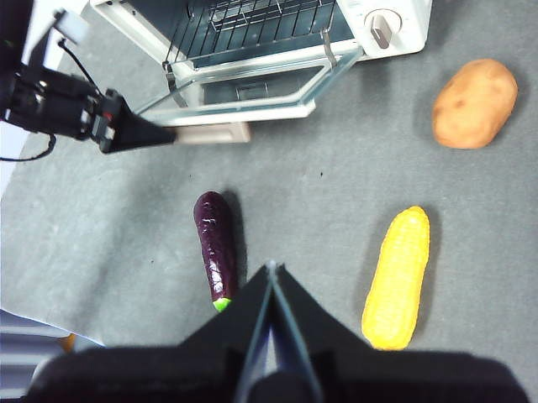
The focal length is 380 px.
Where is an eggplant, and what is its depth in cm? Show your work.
Position in the image: (216, 243)
Edges: (202, 253), (235, 247)
Apparent span = √((235 − 202)² + (253 − 247)²) = 34 px
Physical span ≈ 4.0 cm
Distance = focal length × physical span ÷ apparent span = 380 × 4.0 ÷ 34 = 44.7 cm
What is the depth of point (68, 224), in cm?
67.6
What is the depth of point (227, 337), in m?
0.08
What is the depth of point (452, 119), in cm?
34.6
